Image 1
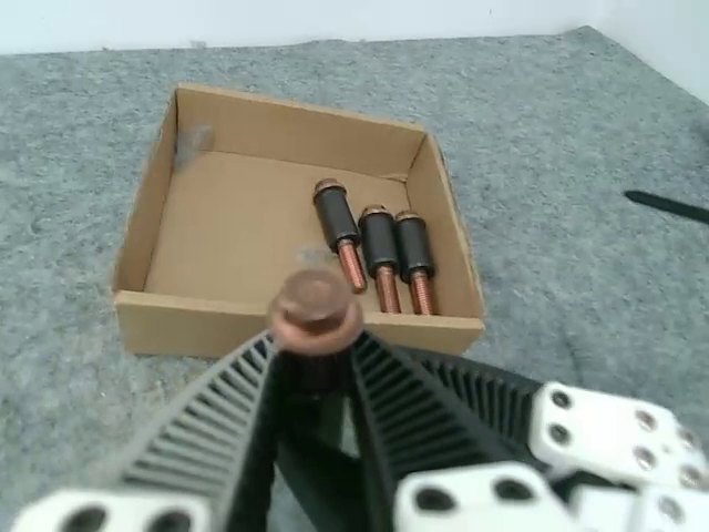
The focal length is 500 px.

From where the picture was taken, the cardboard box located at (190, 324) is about 0.209 m away.
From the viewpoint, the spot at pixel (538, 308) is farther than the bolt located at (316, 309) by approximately 0.203 m.
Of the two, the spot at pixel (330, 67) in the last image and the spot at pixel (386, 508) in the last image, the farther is the spot at pixel (330, 67) in the last image.
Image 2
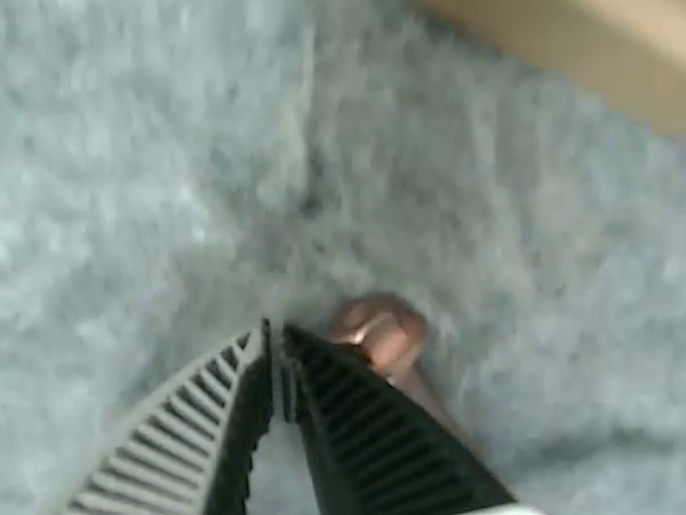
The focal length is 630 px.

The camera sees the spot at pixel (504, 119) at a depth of 0.131 m.
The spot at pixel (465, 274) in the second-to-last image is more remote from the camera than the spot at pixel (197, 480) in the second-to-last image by 0.179 m.
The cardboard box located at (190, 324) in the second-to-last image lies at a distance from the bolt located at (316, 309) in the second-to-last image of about 0.118 m.
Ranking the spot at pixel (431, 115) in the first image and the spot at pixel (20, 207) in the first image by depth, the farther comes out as the spot at pixel (431, 115) in the first image.
